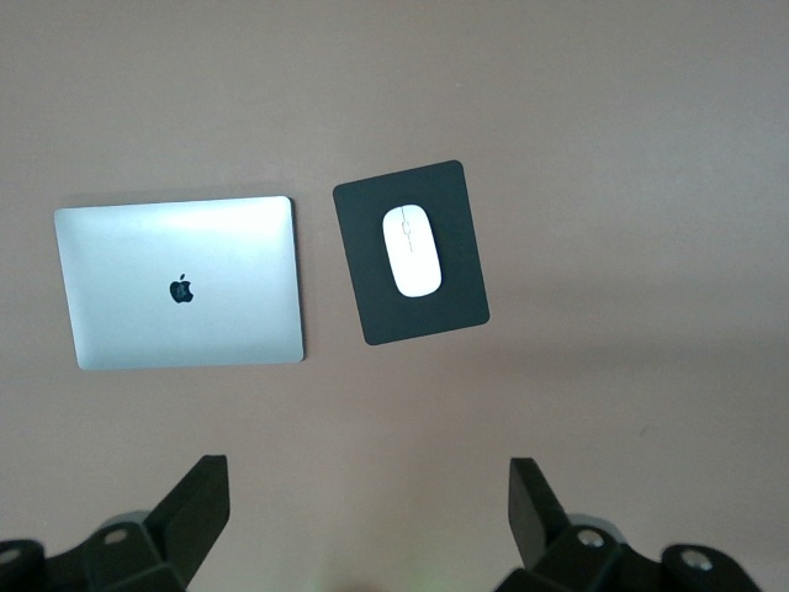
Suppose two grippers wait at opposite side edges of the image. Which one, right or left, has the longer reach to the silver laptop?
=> Right.
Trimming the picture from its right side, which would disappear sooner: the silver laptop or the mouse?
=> The mouse.
